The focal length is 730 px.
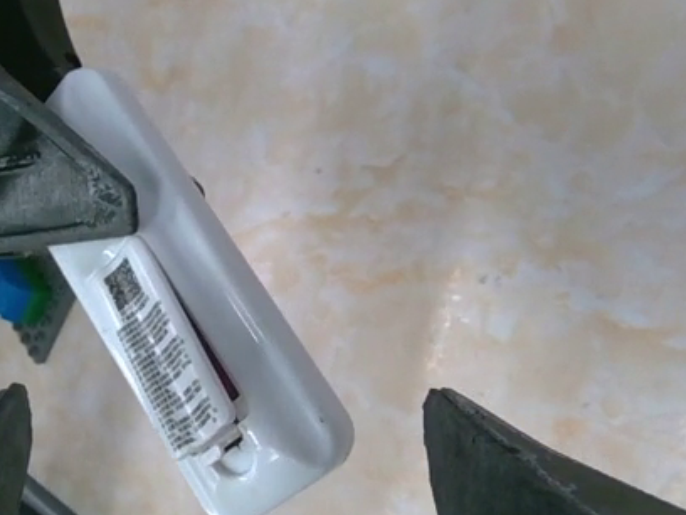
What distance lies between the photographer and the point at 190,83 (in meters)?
0.483

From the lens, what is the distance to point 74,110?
199 mm

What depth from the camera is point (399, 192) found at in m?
0.387

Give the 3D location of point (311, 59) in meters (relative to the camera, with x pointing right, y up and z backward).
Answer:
(-0.020, 0.113, -0.425)

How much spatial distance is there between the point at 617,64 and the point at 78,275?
0.805 ft

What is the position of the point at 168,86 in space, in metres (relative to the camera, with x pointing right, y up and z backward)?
(-0.121, 0.117, -0.495)

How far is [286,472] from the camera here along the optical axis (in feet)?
0.581

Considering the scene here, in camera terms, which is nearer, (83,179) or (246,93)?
(83,179)

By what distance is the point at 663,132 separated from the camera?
31.7 centimetres

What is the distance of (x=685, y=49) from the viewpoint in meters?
0.314

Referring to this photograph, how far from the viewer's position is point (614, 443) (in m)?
0.321

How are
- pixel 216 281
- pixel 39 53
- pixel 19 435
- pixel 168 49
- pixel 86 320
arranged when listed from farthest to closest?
pixel 86 320 → pixel 168 49 → pixel 39 53 → pixel 216 281 → pixel 19 435

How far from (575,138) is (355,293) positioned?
134 mm

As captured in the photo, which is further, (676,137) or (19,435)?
(676,137)

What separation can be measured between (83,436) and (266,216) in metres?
0.247

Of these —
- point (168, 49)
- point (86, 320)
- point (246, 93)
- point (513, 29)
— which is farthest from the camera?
point (86, 320)

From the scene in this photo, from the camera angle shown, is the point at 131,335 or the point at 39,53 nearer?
the point at 131,335

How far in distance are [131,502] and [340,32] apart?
0.347 metres

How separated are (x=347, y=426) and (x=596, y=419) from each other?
18.0 cm

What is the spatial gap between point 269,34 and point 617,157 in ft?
0.717

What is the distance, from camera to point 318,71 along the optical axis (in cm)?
42.1

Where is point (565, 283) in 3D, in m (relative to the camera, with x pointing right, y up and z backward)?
(0.096, -0.012, -0.336)

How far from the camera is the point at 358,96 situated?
405mm
